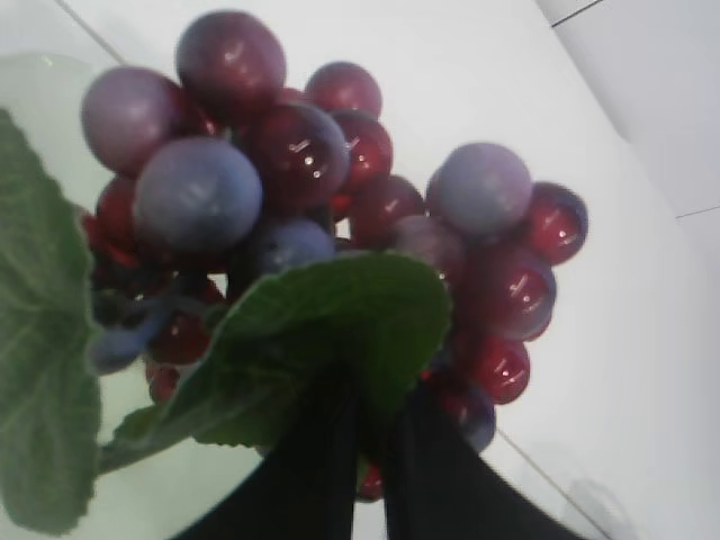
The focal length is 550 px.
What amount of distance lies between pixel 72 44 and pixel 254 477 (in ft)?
0.997

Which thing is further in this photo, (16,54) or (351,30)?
(351,30)

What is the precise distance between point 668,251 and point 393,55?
0.685 meters

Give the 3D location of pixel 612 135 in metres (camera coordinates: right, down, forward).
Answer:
(0.386, -0.178, 0.854)

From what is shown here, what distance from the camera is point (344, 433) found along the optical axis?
3.46 inches

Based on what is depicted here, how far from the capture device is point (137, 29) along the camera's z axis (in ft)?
1.095

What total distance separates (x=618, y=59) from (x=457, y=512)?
0.840 m

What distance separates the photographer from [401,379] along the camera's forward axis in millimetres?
93

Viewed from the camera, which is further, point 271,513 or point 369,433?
point 369,433

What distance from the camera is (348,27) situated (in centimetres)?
47.9

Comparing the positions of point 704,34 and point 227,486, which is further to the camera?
point 704,34

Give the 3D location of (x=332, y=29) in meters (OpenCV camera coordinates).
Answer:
(-0.023, -0.185, 0.463)

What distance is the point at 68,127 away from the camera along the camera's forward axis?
0.262 meters

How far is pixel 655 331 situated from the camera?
2.652ft

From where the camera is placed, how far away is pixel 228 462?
0.302 metres

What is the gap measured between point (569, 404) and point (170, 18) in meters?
0.511

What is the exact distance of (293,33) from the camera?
1.404 feet
